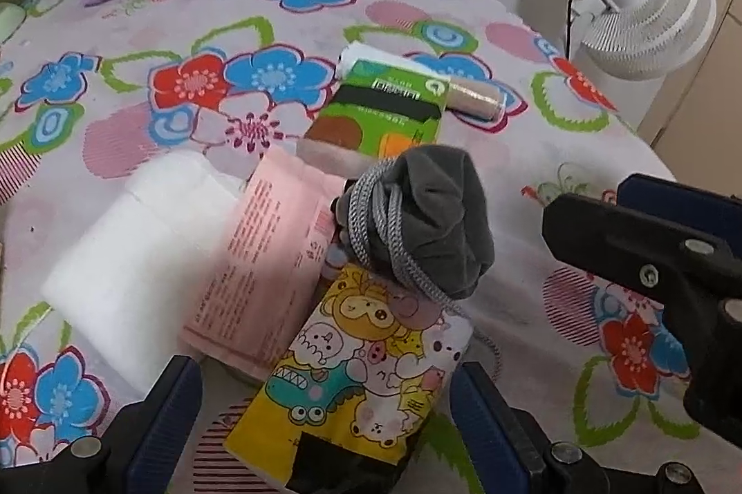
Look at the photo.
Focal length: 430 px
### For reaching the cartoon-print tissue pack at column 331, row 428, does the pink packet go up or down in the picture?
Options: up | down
down

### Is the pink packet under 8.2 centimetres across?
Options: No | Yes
Yes

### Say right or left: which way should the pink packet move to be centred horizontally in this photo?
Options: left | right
right

